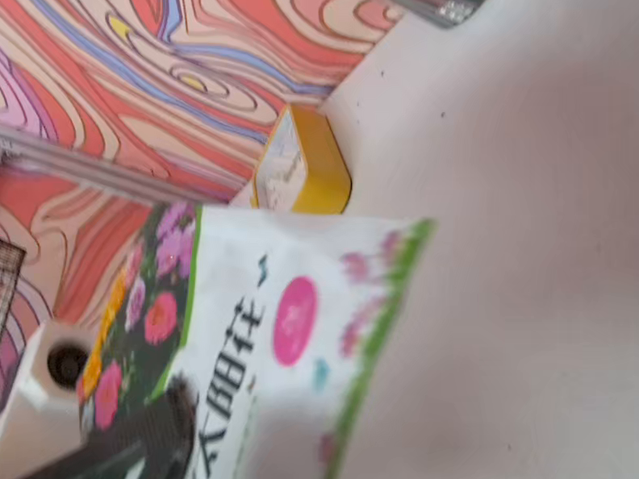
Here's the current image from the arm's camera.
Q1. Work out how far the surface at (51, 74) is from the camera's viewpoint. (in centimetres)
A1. Close to 65 cm.

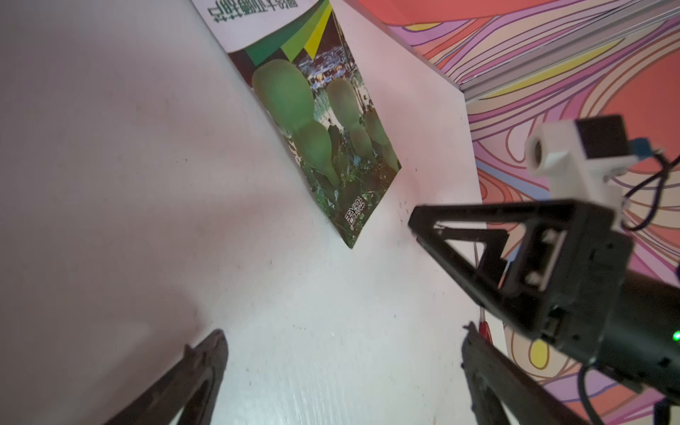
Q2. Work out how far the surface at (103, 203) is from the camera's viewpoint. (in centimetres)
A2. Close to 9 cm.

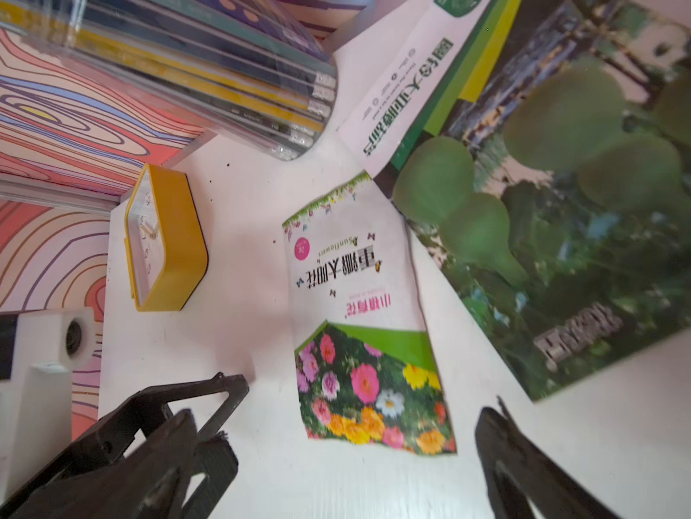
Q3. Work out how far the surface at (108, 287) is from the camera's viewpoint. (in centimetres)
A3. Close to 55 cm.

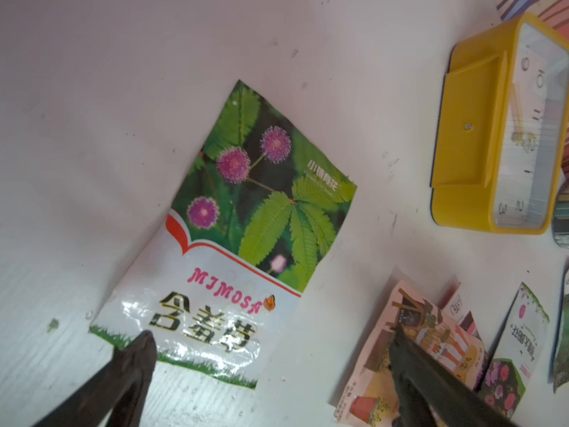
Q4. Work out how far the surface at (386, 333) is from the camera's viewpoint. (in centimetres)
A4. Close to 20 cm.

